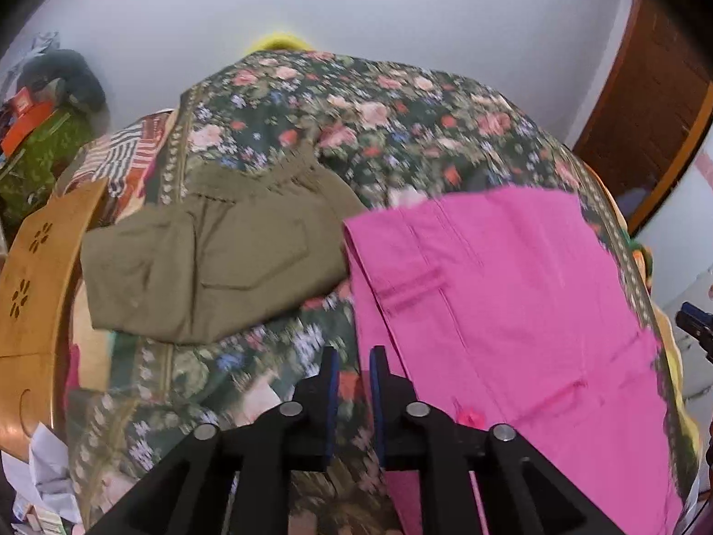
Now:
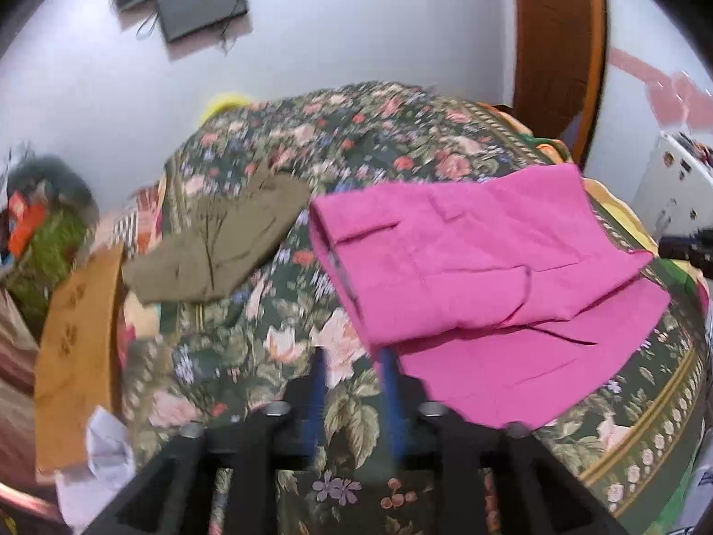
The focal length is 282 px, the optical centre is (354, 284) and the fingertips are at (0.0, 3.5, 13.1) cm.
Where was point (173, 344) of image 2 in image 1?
[127, 416]
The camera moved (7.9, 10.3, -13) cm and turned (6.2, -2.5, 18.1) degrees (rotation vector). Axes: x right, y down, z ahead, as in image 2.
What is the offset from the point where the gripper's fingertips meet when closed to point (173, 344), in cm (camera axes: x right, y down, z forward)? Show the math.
In image 1: (127, 416)
Lens distortion: too large to triangulate
Depth ≈ 27.4 cm
Right of the camera ≈ -21.1 cm
Down from the camera ≈ 6.9 cm
From the fingertips = (right, down, depth) - fingertips = (-21.1, 6.9, 27.4) - (0.0, 3.5, 13.1) = (-21.1, 3.4, 14.3) cm
Is that point where the fingertips would close? no
